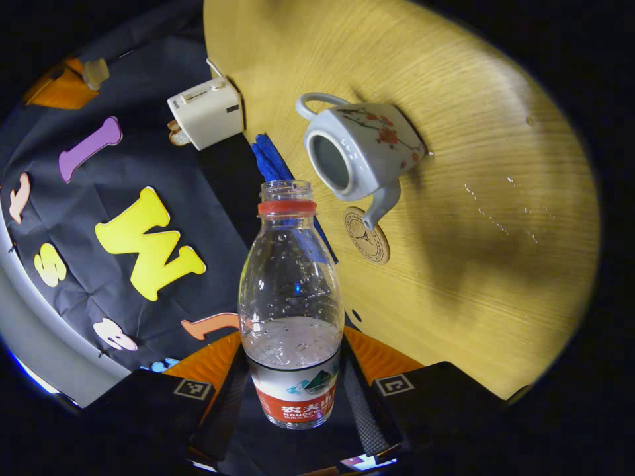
Prompt: camera to the spot at pixel (222, 244) distance pls
[A] 125cm
[B] 58cm
[C] 268cm
Response: B

Prompt: The spot at pixel (401, 280) and the spot at pixel (229, 268): distance?
[A] 52cm
[B] 29cm
Response: A

Prompt: For this image, determine the depth of the spot at pixel (281, 346).
[A] 3cm
[B] 4cm
[C] 9cm
[D] 6cm
Response: C

Prompt: More than 15cm between the camera and the spot at pixel (293, 115)?
[A] Yes
[B] No
Response: A

